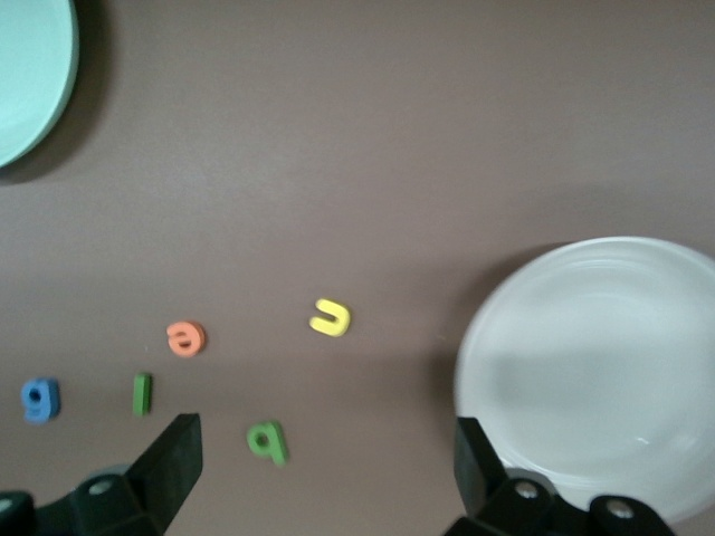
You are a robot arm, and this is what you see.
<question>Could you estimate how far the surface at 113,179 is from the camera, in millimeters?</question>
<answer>Roughly 317 millimeters.</answer>
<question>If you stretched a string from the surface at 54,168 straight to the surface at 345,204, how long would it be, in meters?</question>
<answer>Somewhere around 0.221 meters.</answer>
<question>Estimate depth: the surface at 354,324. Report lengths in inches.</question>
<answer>The camera is 12.4 inches from the surface at 354,324.</answer>
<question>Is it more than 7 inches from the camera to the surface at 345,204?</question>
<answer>yes</answer>
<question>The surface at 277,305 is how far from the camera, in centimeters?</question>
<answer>The camera is 31.8 centimeters from the surface at 277,305.</answer>
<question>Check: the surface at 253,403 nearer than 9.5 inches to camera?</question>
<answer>no</answer>
